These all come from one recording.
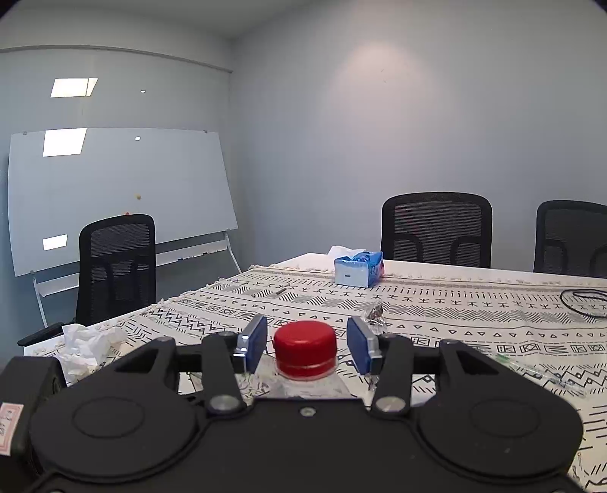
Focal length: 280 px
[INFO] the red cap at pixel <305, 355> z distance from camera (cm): 12
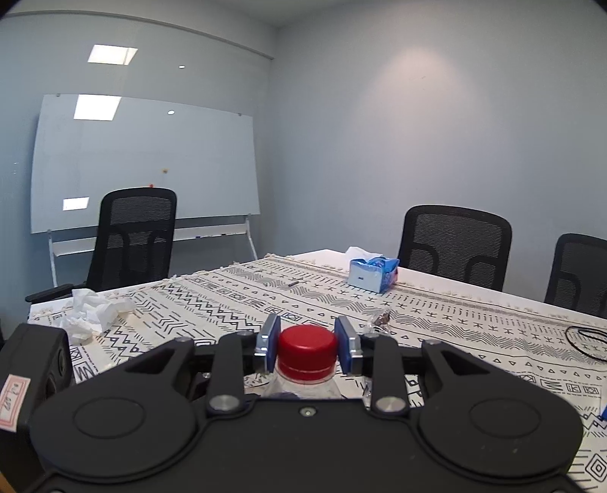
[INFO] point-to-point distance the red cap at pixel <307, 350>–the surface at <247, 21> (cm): 303
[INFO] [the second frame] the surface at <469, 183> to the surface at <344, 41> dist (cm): 153
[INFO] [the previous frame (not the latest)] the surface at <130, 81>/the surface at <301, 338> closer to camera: surface at <301, 338>
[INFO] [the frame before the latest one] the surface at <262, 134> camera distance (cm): 220
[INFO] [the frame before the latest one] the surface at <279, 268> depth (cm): 98
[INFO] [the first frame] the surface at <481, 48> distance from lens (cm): 115
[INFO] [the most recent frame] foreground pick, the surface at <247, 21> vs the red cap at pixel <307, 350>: red cap at pixel <307, 350>
